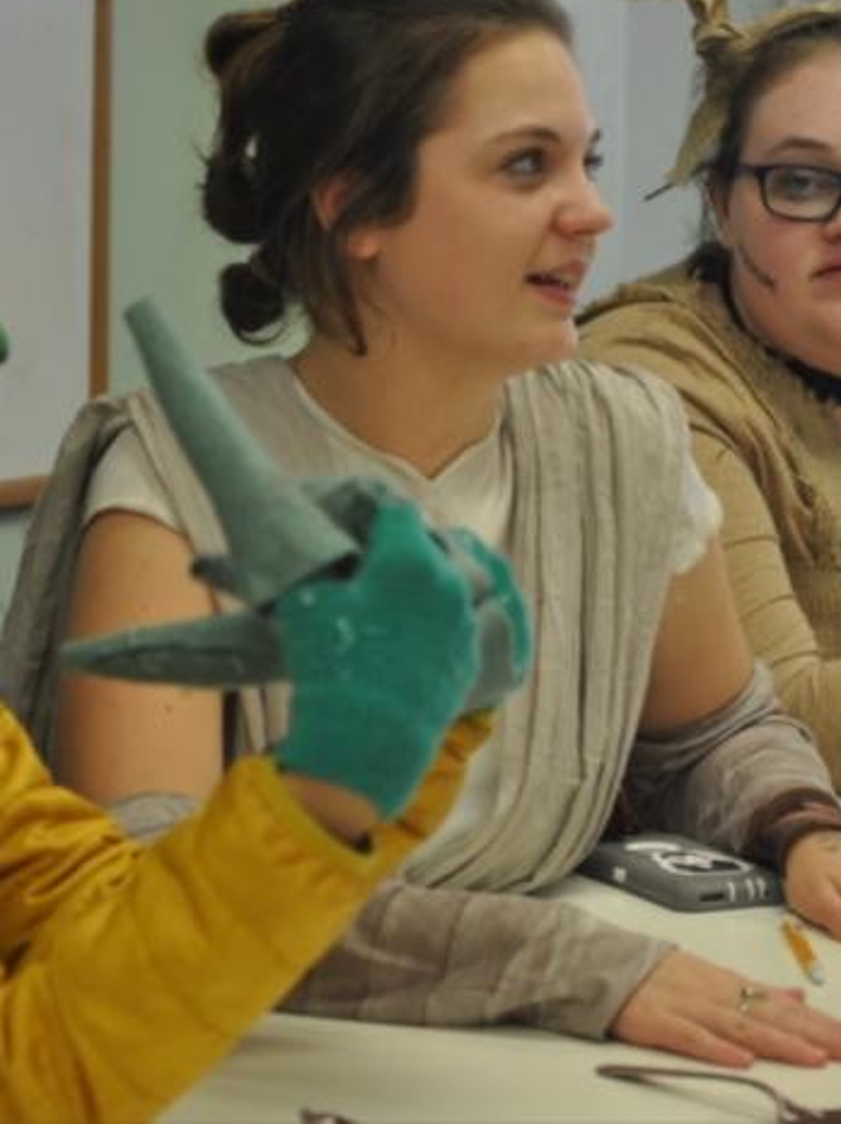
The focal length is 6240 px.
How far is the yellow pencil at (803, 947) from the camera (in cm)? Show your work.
Edge pixels: (786, 917), (819, 987)
Physical size parallel to the image plane ≈ 4.4 cm
Size in the image = √((819 - 786)² + (987 - 917)²) = 77 px
Depth = focal length · physical size / size in the image = 6240 · 4.4 / 77 = 356.6 cm
